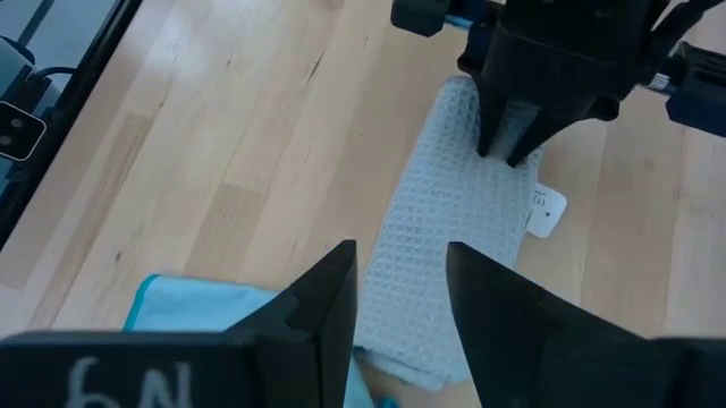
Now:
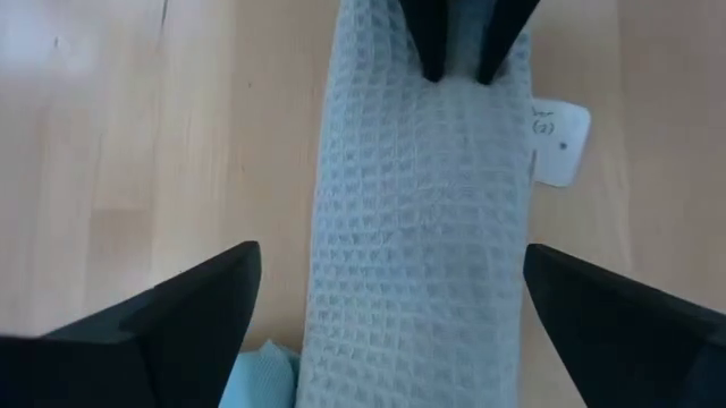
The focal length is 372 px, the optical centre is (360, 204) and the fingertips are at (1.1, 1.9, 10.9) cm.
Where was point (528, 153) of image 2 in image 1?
[527, 211]
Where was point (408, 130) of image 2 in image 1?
[463, 178]
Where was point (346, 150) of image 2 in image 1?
[424, 178]
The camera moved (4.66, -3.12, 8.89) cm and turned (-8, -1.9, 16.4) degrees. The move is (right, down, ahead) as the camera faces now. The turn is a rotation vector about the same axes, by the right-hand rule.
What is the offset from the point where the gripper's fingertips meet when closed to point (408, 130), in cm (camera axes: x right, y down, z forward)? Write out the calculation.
In image 1: (463, 178)
Lens distortion: small
Corrected for the turn = (463, 178) rotated by (8, 1.9, -16.4) degrees = (460, 94)
Parallax in x = 460 - 408 = 52 px
Pixels from centre = 460 - 360 = 100 px
Depth = (focal length * move right - pixels from centre * move ahead) / parallax = (372 * 4.66 - 100 * 8.89) / 52 = (1733.52 - 889) / 52 = 844.52 / 52 = 16.2 cm
Right of the camera = (x - centre x) * depth / focal length = (408 - 360) * 16.2 / 372 = 2.1 cm
Down from the camera = (y - centre y) * depth / focal length = (130 - 204) * 16.2 / 372 = -3.2 cm
From the fingertips = (right, down, depth) - fingertips = (2.1, -3.2, 16.2) - (1.1, 1.9, 10.9) = (1.0, -5.1, 5.3) cm
If I closed now, would that point be between the fingertips? no
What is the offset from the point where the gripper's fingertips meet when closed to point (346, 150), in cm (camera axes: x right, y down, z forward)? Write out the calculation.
In image 1: (424, 178)
Lens distortion: small
Corrected for the turn = (424, 178) rotated by (8, 1.9, -16.4) degrees = (420, 106)
Parallax in x = 420 - 346 = 74 px
Pixels from centre = 420 - 360 = 60 px
Depth = (focal length * move right - pixels from centre * move ahead) / parallax = (372 * 4.66 - 60 * 8.89) / 74 = (1733.52 - 533.4) / 74 = 1200.12 / 74 = 16.2 cm
Right of the camera = (x - centre x) * depth / focal length = (346 - 360) * 16.2 / 372 = -0.6 cm
Down from the camera = (y - centre y) * depth / focal length = (150 - 204) * 16.2 / 372 = -2.4 cm
From the fingertips = (right, down, depth) - fingertips = (-0.6, -2.4, 16.2) - (1.1, 1.9, 10.9) = (-1.7, -4.3, 5.3) cm
If I closed now, would that point be between the fingertips? no
